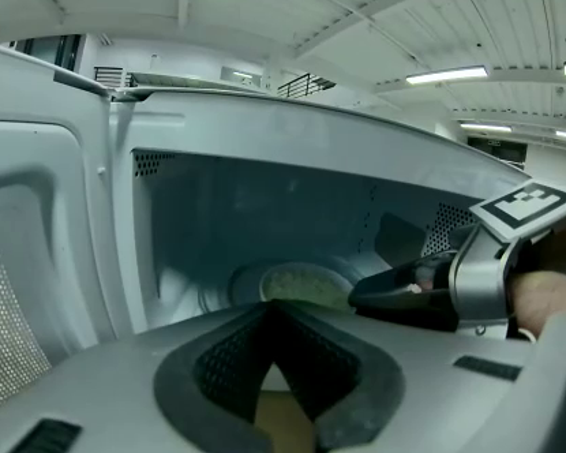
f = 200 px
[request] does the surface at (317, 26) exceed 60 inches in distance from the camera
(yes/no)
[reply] yes
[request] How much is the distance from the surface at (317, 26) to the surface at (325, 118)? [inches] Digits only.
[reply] 134.7
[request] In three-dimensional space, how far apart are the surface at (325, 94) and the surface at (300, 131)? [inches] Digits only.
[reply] 223.7
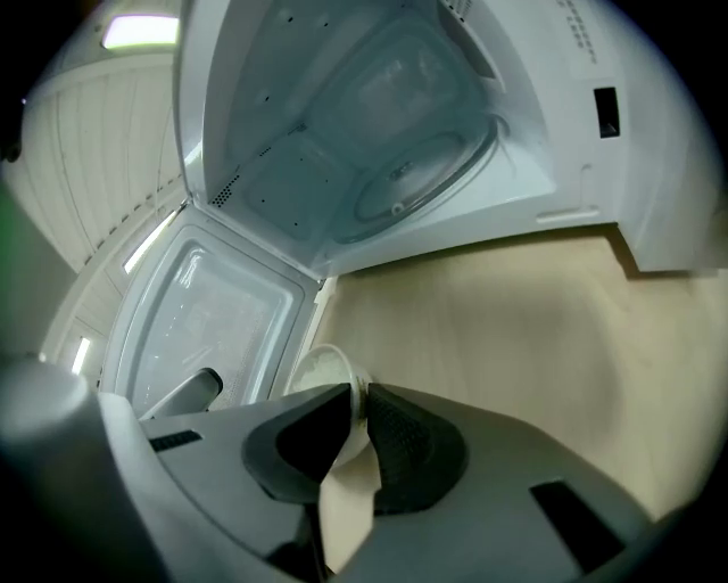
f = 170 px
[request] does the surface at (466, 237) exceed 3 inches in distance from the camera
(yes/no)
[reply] yes
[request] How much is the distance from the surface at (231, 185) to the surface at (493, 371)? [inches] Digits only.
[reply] 13.8
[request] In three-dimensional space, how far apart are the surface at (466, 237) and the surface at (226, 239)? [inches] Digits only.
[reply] 10.7
